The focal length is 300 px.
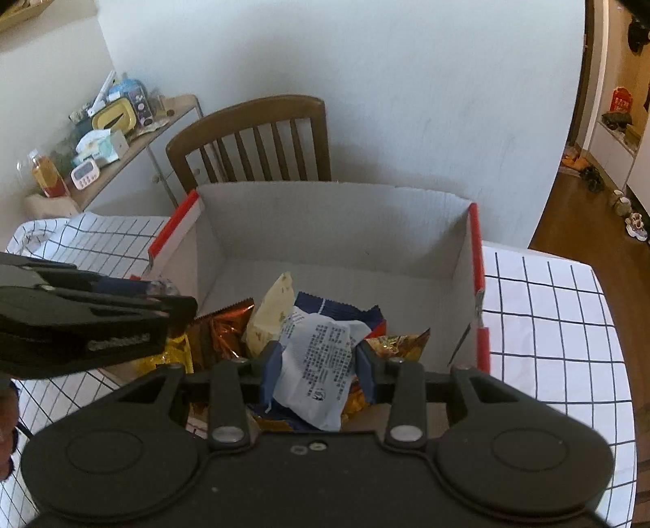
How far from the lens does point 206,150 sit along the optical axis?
0.78m

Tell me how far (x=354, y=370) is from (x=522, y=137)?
40.06 inches

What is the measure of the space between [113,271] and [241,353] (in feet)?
1.04

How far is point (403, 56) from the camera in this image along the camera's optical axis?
66.9cm

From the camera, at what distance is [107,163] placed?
2.119 ft

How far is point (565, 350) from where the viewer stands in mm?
230

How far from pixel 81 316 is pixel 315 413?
0.11 meters

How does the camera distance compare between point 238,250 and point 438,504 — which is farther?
point 238,250

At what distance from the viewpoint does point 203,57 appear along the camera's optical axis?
75.8cm

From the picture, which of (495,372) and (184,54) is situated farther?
(184,54)

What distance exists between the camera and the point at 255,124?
0.76 meters

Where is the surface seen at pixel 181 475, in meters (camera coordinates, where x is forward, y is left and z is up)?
(0.042, 0.025, -0.036)

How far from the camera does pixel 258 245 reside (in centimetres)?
34.3

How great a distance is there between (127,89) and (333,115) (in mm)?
743

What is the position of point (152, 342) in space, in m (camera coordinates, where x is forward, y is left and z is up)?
(0.121, 0.076, -0.030)

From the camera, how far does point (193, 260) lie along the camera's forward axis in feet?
1.01

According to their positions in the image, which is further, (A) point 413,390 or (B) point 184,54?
(B) point 184,54

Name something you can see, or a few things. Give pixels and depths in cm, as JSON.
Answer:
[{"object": "checked tablecloth", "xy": [548, 325], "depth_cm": 25.3}, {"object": "wooden chair", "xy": [260, 137], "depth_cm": 80.8}, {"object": "cream wedge packet", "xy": [269, 312], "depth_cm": 24.9}, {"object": "side shelf", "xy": [130, 160], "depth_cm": 66.5}, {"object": "orange foil packet", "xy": [226, 329], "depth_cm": 25.6}]
